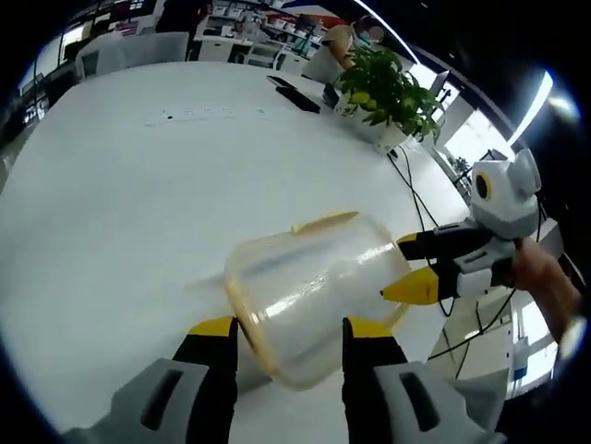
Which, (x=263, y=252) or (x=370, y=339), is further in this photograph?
(x=263, y=252)

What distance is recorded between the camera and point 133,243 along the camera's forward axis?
14.8 centimetres

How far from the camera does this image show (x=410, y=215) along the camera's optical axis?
416 millimetres

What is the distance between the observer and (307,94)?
0.630 m

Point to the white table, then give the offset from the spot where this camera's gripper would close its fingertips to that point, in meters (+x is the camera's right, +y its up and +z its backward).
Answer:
(138, 185), offset (-0.187, 0.104, -0.056)

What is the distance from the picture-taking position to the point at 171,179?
0.673 feet

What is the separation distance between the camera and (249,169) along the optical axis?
10.59 inches

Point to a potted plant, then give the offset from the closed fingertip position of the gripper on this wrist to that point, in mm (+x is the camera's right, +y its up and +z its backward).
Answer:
(388, 92), offset (278, 445, -293)

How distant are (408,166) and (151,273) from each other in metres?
0.830

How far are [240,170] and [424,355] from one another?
16.16 inches

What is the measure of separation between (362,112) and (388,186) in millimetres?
263

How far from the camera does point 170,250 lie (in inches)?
6.50

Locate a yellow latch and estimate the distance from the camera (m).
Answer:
[325, 220], 0.174 m

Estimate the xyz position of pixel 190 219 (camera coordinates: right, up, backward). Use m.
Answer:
(-0.111, 0.010, -0.191)

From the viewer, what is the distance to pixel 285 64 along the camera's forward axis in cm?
218.4

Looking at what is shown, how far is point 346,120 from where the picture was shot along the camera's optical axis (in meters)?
0.578

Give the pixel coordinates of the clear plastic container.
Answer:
[309,287]

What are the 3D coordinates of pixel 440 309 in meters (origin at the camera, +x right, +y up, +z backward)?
(0.297, -0.163, -0.289)

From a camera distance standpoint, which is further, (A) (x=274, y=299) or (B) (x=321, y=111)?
(B) (x=321, y=111)

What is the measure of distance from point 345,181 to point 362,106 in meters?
0.315

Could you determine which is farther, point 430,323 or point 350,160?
point 350,160
